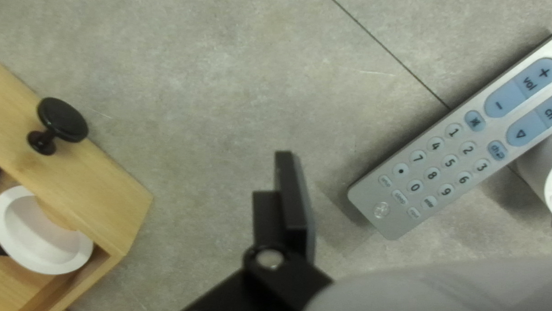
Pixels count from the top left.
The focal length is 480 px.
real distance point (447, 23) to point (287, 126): 11.0 centimeters.
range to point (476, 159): 28.3 centimeters.
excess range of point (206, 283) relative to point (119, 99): 6.6 centimeters.
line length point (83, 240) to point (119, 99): 9.5 centimeters.
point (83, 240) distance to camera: 30.8 centimeters.
